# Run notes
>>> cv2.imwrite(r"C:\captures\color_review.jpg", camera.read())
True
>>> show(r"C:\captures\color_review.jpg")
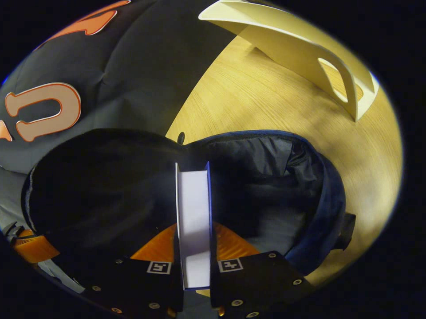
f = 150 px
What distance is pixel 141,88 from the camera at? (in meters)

0.346 meters

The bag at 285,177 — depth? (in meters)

0.185 meters

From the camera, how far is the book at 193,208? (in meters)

0.127 meters

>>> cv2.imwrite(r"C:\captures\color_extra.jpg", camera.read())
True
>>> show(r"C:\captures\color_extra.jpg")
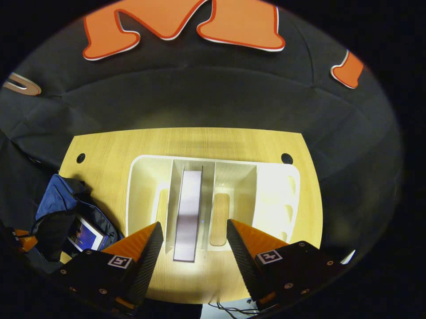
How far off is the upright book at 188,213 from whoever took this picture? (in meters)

0.161 meters

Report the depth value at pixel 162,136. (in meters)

0.487 meters

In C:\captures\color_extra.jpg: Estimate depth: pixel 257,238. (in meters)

0.100 meters

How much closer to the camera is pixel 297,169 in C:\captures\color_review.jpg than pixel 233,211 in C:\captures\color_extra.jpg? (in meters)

0.206 meters

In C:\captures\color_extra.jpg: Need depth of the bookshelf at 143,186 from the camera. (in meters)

0.315 meters

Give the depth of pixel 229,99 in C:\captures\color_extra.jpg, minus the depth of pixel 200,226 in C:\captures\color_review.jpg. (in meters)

0.213 meters

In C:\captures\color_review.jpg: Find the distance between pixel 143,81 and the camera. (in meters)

0.328 meters

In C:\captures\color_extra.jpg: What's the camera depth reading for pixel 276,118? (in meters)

0.435 meters

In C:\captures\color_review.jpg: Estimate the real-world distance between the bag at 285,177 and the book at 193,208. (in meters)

0.138 meters

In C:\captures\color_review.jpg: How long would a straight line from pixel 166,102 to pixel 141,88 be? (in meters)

0.120 meters

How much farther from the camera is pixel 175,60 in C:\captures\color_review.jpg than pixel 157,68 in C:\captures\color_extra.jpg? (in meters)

0.108 meters

